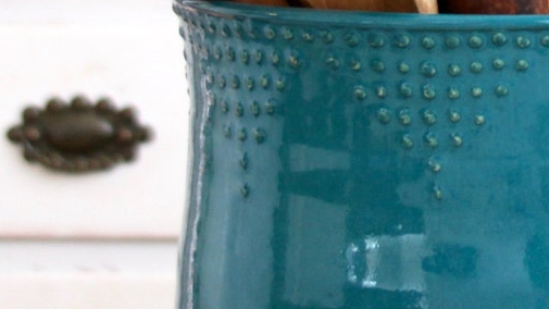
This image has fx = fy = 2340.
**Calculate the distance from the antique drawer handle at (x=79, y=134) to the teal ceramic utensil crock at (x=469, y=276).**
About 1.042 m

**Give an estimate of the overall length of the antique drawer handle at (x=79, y=134).**
About 0.105 m

**Need depth of the antique drawer handle at (x=79, y=134) from the camera.**
About 1.697 m

